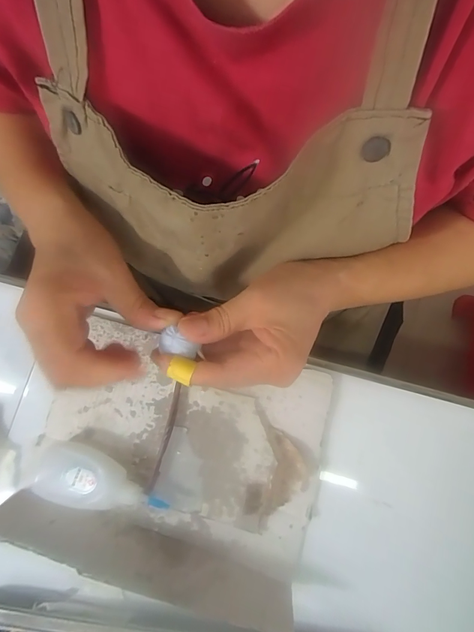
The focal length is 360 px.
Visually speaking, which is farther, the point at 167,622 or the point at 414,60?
the point at 167,622

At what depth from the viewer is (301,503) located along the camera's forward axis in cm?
28.5

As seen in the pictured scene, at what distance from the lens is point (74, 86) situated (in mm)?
191

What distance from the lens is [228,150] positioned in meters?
0.205

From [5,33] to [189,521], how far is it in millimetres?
340

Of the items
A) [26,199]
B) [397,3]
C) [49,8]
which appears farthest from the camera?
[26,199]

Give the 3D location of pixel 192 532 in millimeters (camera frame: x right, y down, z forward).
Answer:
(-36, 175, 286)

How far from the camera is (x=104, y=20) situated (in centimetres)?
17.0

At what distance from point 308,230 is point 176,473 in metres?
0.217

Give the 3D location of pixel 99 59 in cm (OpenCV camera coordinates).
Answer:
(-7.1, -13.2, 18.2)

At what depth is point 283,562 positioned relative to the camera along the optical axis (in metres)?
0.273

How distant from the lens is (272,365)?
20.9cm

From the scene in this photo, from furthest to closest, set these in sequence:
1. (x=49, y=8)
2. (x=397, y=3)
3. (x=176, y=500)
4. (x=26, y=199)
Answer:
(x=176, y=500) > (x=26, y=199) > (x=49, y=8) > (x=397, y=3)

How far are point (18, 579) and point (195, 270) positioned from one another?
0.293m

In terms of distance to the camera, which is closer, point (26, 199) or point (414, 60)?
point (414, 60)

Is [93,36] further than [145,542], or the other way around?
[145,542]

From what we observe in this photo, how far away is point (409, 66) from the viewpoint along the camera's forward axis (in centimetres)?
14.7

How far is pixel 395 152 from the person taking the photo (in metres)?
0.178

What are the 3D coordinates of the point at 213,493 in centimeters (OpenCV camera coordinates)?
(-1.9, 14.4, 28.9)

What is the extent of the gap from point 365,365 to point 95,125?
368 mm

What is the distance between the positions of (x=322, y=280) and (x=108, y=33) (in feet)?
0.579

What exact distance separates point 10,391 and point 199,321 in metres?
0.216

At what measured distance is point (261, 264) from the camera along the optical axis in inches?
10.01
